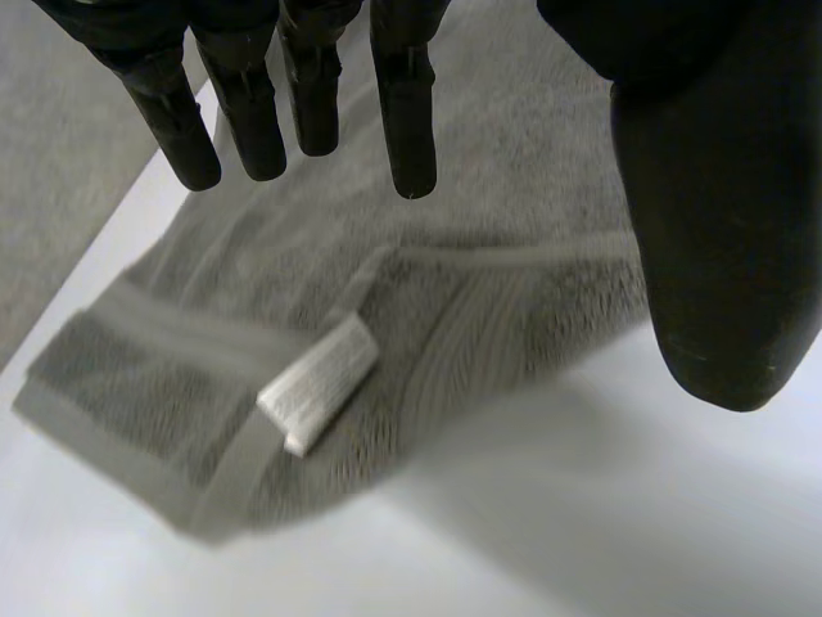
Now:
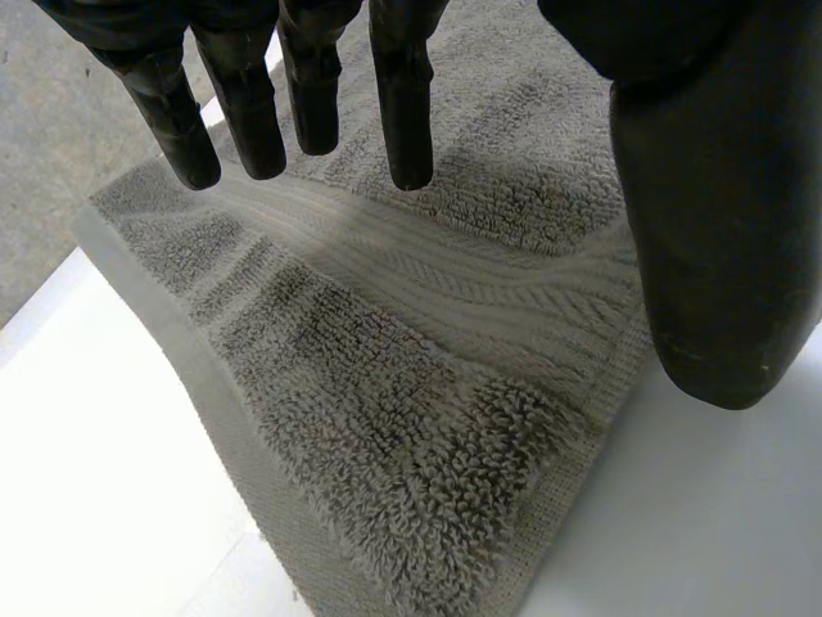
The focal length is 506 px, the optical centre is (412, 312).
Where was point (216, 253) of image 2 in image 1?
[192, 412]
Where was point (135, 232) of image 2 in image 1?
[93, 400]
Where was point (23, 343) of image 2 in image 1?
out of view
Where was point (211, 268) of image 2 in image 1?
[191, 429]
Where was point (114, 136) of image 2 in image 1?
[12, 273]
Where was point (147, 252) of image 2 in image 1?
[114, 421]
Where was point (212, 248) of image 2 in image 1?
[186, 407]
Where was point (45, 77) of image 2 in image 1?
out of view
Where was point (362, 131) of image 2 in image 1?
[310, 273]
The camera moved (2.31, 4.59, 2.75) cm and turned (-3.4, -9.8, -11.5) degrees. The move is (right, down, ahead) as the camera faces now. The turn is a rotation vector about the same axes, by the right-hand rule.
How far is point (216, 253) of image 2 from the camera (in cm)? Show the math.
Match in image 1: (192, 412)
Lens distortion: small
Corrected for the turn = (192, 412) rotated by (3.4, 9.8, 11.5) degrees = (278, 342)
Disparity in y = 342 - 253 = 89 px
Pixels from centre = 342 - 312 = 30 px
Depth = (focal length × move down - pixels from centre × move ahead) / disparity = (506 × 4.59 - 30 × 2.75) / 89 = (2322.54 - 82.5) / 89 = 2240.04 / 89 = 25.2 cm
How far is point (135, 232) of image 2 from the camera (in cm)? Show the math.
Match in image 1: (93, 400)
Lens distortion: small
Corrected for the turn = (93, 400) rotated by (3.4, 9.8, 11.5) degrees = (197, 312)
Disparity in y = 312 - 232 = 80 px
Pixels from centre = 312 - 312 = 0 px
Depth = (focal length × move down - pixels from centre × move ahead) / disparity = (506 × 4.59 - 0 × 2.75) / 80 = (2322.54 - 0) / 80 = 2322.54 / 80 = 29.0 cm
